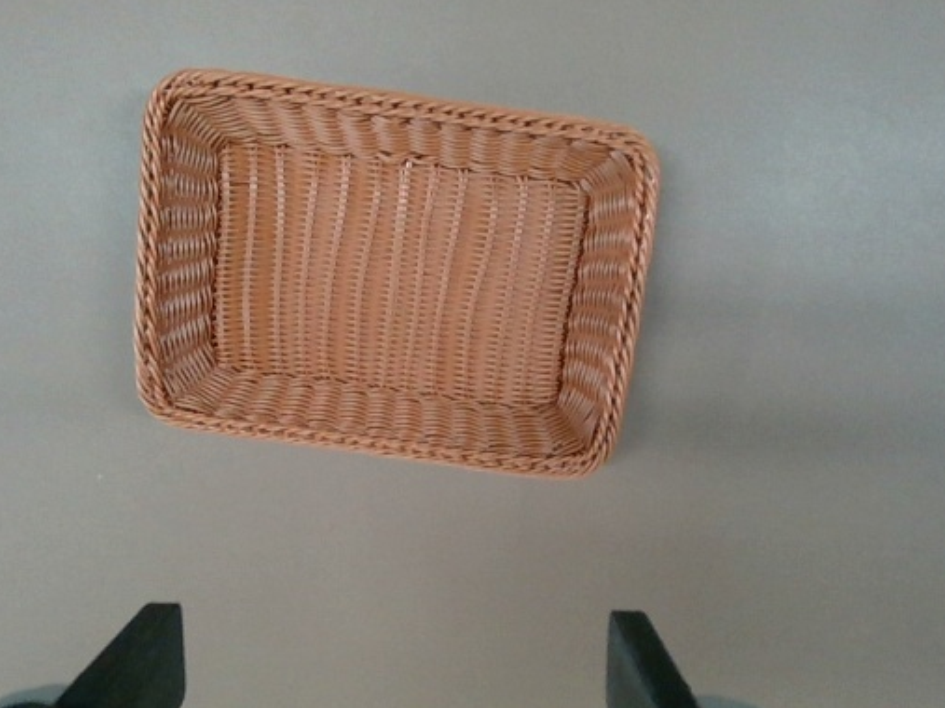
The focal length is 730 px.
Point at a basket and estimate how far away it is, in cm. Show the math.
Position in the image: (388, 274)
Opposite edges: (140, 239), (640, 308)
Apparent span = √((640 − 140)² + (308 − 239)²) = 505 px
Actual span ≈ 34.3 cm
Depth = focal length × actual span ÷ apparent span = 730 × 34.3 ÷ 505 = 49.6 cm
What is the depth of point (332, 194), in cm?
53.5
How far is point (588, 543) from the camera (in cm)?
59.3
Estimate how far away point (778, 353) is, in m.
0.56
